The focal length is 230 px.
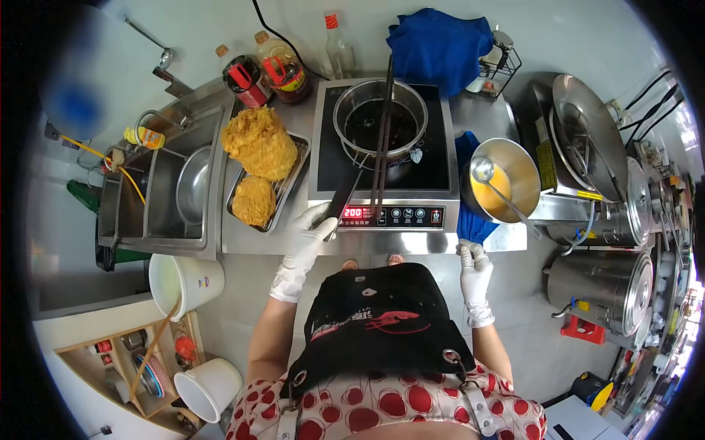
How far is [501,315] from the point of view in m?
1.319

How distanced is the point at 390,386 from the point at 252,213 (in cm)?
55.3

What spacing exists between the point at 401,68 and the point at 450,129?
21.8 cm

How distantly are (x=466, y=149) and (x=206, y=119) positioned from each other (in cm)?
96.8

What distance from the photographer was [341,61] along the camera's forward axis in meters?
0.564

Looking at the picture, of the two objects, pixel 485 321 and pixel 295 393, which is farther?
pixel 485 321

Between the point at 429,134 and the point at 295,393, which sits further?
the point at 429,134

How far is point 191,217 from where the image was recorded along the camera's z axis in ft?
3.070

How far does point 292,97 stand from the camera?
589 mm

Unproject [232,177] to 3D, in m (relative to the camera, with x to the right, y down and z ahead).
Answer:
(-0.474, -0.191, 0.681)

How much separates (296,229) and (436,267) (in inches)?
41.94

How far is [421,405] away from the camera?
0.565 feet

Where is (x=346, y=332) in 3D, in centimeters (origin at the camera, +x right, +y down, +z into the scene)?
(-2.8, 13.8, 28.5)

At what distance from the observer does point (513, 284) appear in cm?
130.5

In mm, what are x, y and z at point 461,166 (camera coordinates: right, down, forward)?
(258, -177, 560)

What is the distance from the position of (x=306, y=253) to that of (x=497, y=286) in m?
1.451

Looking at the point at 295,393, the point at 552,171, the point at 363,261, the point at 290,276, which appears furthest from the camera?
the point at 363,261

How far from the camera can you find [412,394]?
18.3 cm

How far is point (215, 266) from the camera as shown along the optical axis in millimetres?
1446

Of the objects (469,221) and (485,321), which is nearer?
(485,321)

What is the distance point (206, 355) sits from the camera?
1531 millimetres

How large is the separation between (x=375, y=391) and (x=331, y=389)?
45 millimetres

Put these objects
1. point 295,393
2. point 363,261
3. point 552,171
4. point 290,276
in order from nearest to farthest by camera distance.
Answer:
point 295,393
point 290,276
point 552,171
point 363,261
